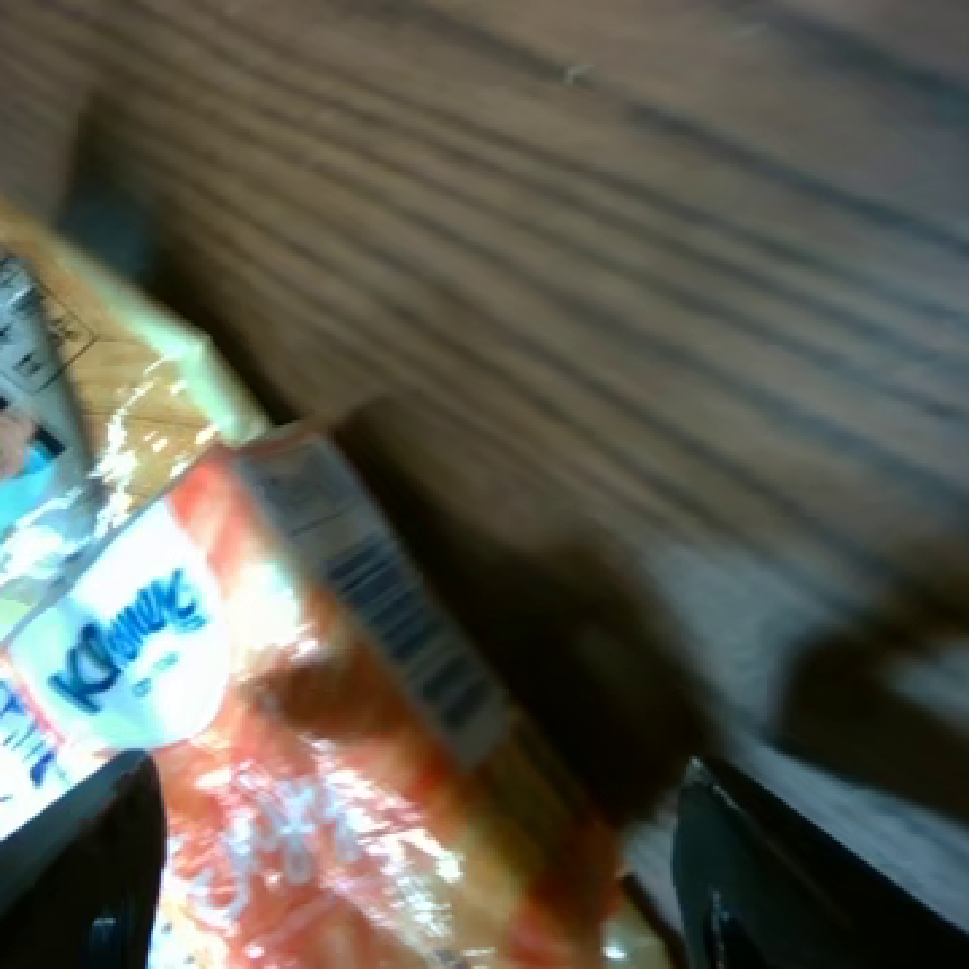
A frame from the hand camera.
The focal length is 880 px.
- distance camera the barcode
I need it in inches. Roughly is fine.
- roughly 4 inches
